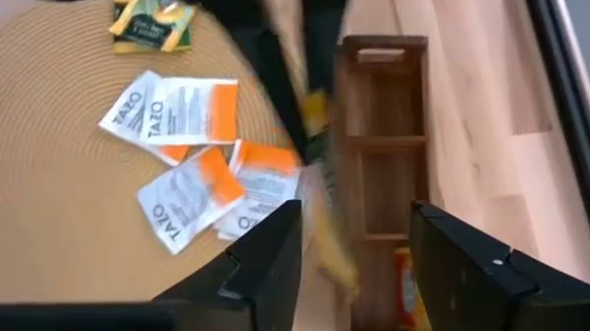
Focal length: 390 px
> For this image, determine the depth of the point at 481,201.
34.6 centimetres
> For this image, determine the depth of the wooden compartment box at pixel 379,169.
35.0 centimetres
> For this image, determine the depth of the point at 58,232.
35.4 centimetres
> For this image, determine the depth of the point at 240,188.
34.0 centimetres
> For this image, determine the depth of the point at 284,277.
7.9 centimetres
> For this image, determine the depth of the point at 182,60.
38.6 centimetres
